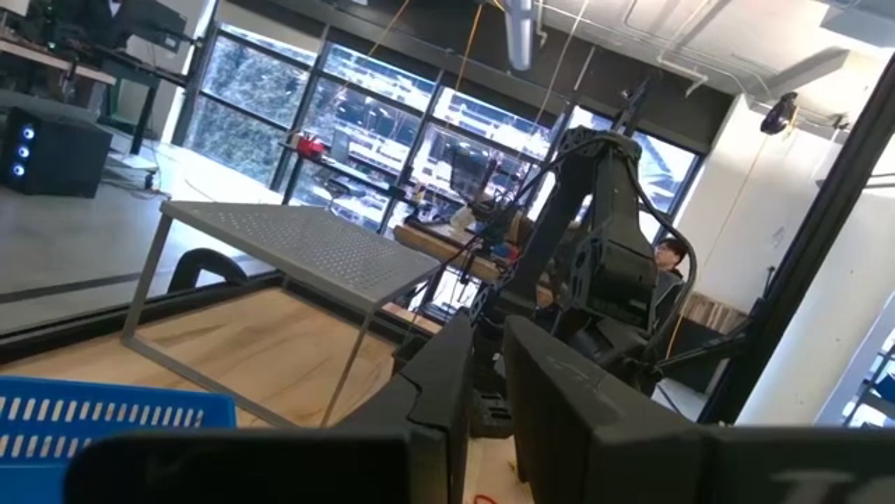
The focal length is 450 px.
**Question:** If I'm looking through this camera, how far away is the blue basket at (60,415) (inches)? Roughly is fine.
**Answer:** 12 inches.

**Question:** Looking at the gripper, is the blue basket at (60,415) off to its left or its right?
**Answer:** Left.

**Question:** In the gripper's frame, where vertically is the blue basket at (60,415) compared with the gripper's line of pointing (inches)? Roughly is fine.
**Answer:** Down 6 inches.

